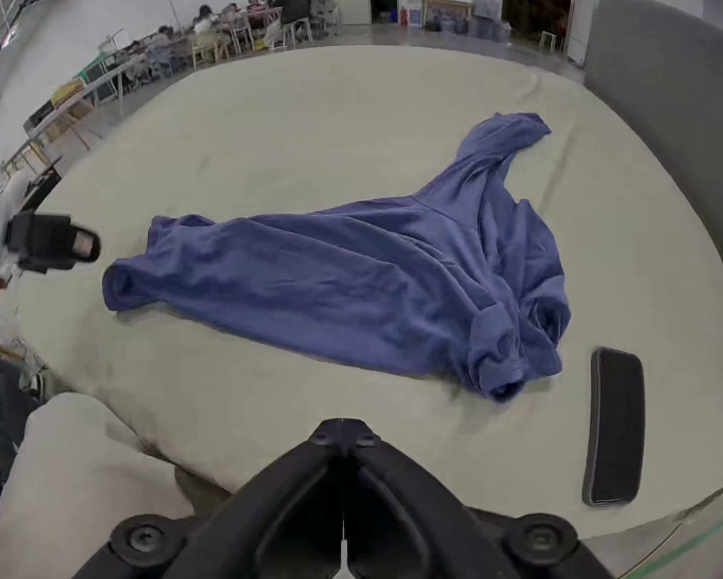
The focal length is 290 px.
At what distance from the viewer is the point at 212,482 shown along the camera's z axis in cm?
18.0

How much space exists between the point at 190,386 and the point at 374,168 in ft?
1.15

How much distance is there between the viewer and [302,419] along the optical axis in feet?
0.69

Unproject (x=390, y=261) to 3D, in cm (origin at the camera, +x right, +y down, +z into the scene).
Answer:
(2.9, -2.8, 27.8)

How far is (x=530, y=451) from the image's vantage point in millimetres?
186

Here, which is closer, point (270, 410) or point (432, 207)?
point (270, 410)

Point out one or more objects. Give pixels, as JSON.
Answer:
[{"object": "grey panel", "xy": [694, 144]}]

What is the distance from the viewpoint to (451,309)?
0.25m

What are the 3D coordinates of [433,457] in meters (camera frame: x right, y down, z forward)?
(0.057, 0.128, 0.192)

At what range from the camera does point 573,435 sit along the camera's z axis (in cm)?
18.6

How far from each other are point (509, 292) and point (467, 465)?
6.28 inches

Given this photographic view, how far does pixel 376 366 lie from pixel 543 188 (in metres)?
0.35

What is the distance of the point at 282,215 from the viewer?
30.4 cm

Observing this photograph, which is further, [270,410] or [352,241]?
[352,241]

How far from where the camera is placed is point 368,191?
35.0 centimetres

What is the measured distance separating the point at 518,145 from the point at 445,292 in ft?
1.15

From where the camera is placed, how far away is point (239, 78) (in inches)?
30.89

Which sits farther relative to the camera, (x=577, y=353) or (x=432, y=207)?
(x=432, y=207)
